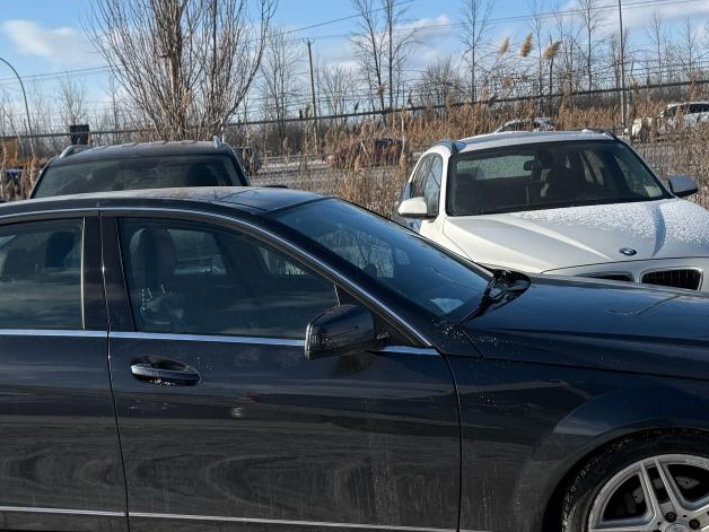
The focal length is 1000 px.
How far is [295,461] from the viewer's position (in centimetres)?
352

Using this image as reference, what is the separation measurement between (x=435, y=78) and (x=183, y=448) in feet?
52.2

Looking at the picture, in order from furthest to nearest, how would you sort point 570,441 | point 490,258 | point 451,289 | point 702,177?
1. point 702,177
2. point 490,258
3. point 451,289
4. point 570,441

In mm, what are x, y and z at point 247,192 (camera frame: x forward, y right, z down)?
(4252, -453, -308)

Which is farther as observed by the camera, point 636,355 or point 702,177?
point 702,177

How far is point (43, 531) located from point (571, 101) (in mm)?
11959

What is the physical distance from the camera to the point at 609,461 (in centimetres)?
338

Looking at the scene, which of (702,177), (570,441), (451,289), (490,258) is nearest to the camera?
(570,441)

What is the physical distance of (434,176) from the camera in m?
8.40

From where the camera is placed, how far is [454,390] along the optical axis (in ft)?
11.2

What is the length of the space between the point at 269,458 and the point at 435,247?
147 cm

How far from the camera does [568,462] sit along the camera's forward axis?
11.1 feet

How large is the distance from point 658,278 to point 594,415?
11.2 ft

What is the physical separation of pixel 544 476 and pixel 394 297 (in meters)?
0.81

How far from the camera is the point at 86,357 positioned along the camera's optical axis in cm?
368

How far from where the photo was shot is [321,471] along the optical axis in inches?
138

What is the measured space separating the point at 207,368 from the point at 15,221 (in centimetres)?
105

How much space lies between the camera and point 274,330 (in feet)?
11.9

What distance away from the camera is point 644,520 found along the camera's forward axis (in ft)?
11.2

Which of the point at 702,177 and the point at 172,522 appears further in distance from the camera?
the point at 702,177

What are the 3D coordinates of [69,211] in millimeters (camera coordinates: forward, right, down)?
(3919, -1121, -212)

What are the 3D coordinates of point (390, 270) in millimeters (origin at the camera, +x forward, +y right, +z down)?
(3911, 136, 19)

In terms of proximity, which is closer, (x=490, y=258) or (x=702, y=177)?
(x=490, y=258)
